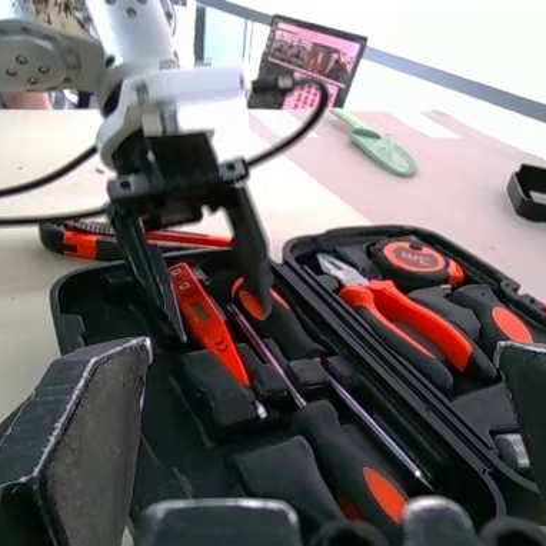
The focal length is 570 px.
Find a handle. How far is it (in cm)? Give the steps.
Location: (362, 482)
Opposite edges: (329, 483), (368, 455)
Apparent size = sqrt((368 - 329)^2 + (483 - 455)^2) = 48 px
Real size ≈ 2.1 cm
Depth = focal length * real size / apparent size = 570 * 2.1 / 48 = 24.9 cm
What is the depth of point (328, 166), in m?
0.649
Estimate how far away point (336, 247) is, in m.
0.410
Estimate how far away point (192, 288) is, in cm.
32.2
